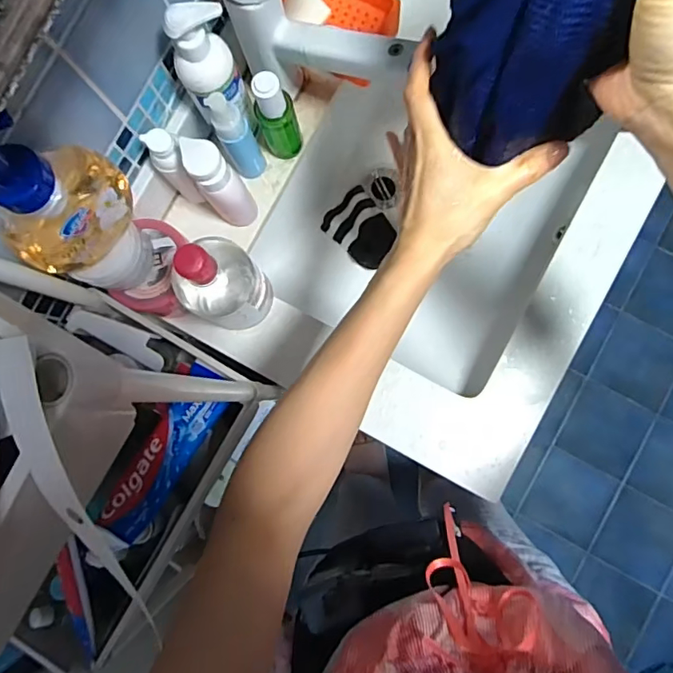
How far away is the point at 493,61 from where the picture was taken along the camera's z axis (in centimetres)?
29.1

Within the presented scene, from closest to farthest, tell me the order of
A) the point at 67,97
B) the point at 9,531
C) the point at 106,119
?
the point at 9,531 < the point at 67,97 < the point at 106,119

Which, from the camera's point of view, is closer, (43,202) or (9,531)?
(9,531)

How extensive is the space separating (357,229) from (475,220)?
346 millimetres

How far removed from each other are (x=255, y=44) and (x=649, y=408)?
4.410 feet

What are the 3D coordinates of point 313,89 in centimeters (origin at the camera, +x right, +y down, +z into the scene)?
(-2.6, -28.2, 58.3)

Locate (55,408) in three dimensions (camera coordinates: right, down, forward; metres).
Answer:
(-0.104, 0.027, 0.189)

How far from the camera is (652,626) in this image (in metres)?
1.252

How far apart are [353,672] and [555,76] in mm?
364

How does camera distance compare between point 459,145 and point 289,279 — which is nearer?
point 459,145

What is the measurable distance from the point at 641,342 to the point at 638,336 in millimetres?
19

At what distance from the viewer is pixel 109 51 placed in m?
0.419

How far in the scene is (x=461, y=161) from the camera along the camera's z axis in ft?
1.160

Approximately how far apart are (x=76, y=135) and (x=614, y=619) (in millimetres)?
1481

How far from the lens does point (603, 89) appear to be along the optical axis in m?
0.283

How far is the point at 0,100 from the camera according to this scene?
17.9 centimetres

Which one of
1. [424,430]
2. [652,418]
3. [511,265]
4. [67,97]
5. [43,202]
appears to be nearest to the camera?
[43,202]

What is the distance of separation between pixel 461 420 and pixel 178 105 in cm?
43.5

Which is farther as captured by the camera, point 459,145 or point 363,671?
point 459,145

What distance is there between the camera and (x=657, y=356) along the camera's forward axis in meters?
1.353

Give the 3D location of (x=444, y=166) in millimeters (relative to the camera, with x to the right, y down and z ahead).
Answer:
(75, -118, 356)

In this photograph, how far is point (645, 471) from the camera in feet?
4.349

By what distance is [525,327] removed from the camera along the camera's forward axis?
1.775 feet
